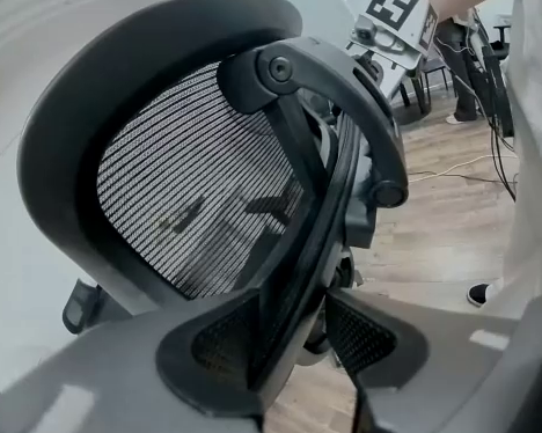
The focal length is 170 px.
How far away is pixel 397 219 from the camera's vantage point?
96.6cm

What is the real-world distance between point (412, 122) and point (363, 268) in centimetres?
167.5

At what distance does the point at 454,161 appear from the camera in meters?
0.821

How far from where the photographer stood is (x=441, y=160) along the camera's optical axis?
90.9cm

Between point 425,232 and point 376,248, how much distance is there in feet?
1.036

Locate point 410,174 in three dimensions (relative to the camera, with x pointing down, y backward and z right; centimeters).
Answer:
(-32.1, -107.0, 107.7)

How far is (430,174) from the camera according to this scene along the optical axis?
3.073 ft

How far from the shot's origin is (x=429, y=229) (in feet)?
2.542

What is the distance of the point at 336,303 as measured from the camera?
8.3 centimetres

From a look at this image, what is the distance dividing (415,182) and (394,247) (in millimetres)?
553

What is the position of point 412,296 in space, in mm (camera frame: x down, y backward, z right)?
(425, -669, 697)

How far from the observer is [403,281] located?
744mm

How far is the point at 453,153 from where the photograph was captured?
852 millimetres

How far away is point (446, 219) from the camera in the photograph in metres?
0.720

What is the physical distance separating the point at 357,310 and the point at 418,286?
3.233 ft

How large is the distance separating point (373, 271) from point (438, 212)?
554 millimetres

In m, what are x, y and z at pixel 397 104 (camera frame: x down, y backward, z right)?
(-1.499, -1.681, 1.661)

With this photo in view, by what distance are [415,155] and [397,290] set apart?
113.7cm
